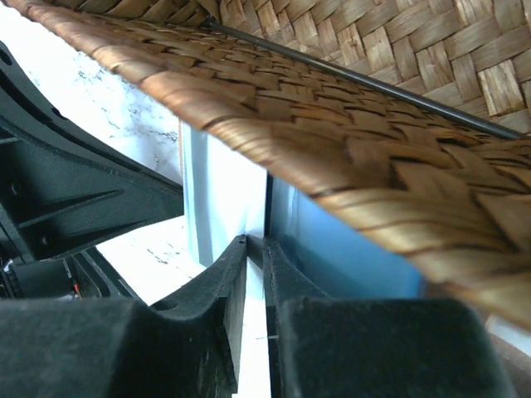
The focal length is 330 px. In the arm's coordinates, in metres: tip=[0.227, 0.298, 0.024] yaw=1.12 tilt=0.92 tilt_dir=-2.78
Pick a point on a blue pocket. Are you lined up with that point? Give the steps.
Blue pocket: pixel (348, 257)
Where the gripper would land, going straight down: (255, 243)
Gap right in the image ≈ 0.048 m
Gap up in the image ≈ 0.010 m, ignoring height (the point only appears below the landing spot because of the viewpoint)
Image right, in the arm's axes = (cos(yaw), sin(yaw)) = (cos(1.12), sin(1.12)) = (0.436, 0.900)
Image up, in the arm's axes = (-sin(yaw), cos(yaw)) = (-0.900, 0.436)
Move = gap right · image right + gap up · image up = 0.048 · (0.436, 0.900) + 0.010 · (-0.900, 0.436) = (0.012, 0.048) m
Goal = tip + move = (0.227, 0.298) + (0.012, 0.048) = (0.239, 0.346) m
Length of the move = √(0.012² + 0.048²) = 0.049 m
Lined up (within 0.02 m)? 0.049 ≥ 0.02, so no
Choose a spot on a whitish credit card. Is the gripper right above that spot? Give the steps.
Whitish credit card: pixel (223, 194)
Where the gripper would land, going straight down: (255, 243)
Gap right in the image ≈ -0.020 m
Gap up in the image ≈ 0.020 m
Image right, in the arm's axes = (cos(yaw), sin(yaw)) = (cos(1.12), sin(1.12)) = (0.436, 0.900)
Image up, in the arm's axes = (-sin(yaw), cos(yaw)) = (-0.900, 0.436)
Move = gap right · image right + gap up · image up = -0.020 · (0.436, 0.900) + 0.020 · (-0.900, 0.436) = (-0.027, -0.009) m
Goal = tip + move = (0.227, 0.298) + (-0.027, -0.009) = (0.200, 0.289) m
Length of the move = √((-0.027)² + (-0.009)²) = 0.028 m
Lined up (within 0.02 m)? 0.028 ≥ 0.02, so no
